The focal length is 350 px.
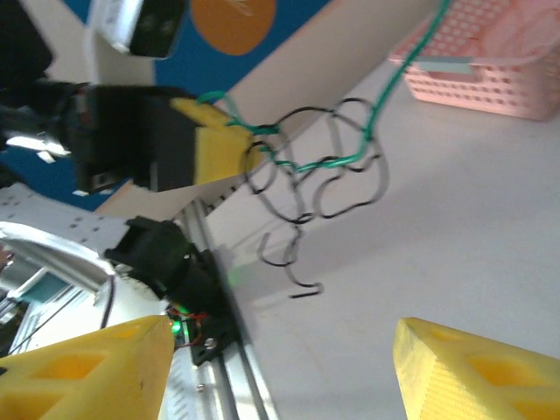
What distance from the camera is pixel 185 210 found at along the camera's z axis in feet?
2.473

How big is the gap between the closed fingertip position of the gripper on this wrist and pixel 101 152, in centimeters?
16.5

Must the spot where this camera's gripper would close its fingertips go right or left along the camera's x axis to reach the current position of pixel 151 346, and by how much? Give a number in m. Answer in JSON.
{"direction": "left", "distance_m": 0.031}

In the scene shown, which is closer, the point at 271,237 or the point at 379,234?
the point at 379,234

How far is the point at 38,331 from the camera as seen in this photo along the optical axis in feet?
2.669

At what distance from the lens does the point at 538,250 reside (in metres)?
0.278

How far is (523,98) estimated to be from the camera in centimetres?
34.7

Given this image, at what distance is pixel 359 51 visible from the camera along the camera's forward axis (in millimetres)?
744

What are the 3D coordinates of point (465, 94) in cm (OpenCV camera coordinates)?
(22.7, -13.9, 41.2)

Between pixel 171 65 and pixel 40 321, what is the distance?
2.281ft

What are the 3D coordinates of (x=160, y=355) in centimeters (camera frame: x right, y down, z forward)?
(-3.0, 3.7, 8.7)

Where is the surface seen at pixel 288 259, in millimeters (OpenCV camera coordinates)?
(13, 65, 454)

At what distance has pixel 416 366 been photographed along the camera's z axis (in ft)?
0.264

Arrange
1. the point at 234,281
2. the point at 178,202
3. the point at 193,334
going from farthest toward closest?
the point at 178,202, the point at 234,281, the point at 193,334

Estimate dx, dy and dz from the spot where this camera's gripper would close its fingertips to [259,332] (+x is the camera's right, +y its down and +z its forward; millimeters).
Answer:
(-23, 109, 306)

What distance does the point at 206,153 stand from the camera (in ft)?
0.662

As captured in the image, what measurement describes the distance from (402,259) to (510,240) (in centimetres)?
9.6

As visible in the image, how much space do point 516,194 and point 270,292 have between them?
285 mm

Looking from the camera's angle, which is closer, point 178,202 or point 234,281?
point 234,281

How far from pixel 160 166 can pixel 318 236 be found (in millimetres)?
271

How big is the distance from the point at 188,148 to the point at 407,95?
44.8 centimetres

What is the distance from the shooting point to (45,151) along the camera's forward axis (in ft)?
0.810

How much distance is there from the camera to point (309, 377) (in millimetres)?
326

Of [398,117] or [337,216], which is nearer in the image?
[337,216]

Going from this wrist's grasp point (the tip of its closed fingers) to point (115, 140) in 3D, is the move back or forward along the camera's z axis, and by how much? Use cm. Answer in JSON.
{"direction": "forward", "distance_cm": 11.3}

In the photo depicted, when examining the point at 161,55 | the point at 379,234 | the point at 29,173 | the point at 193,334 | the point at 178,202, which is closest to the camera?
the point at 161,55

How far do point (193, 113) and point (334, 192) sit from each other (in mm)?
309
